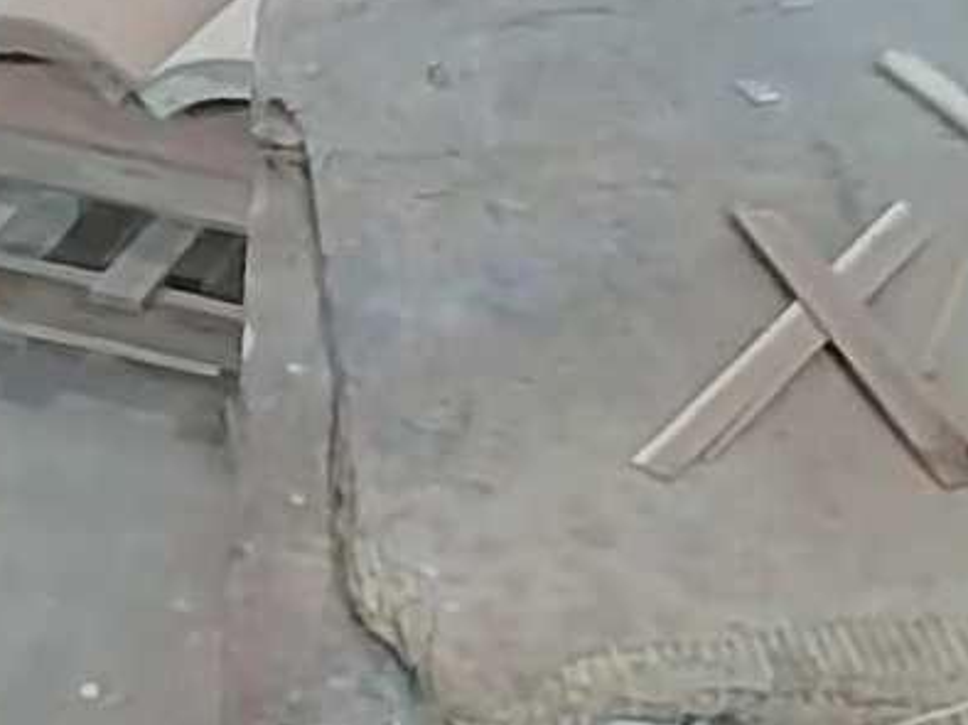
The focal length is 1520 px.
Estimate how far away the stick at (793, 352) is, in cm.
65.5
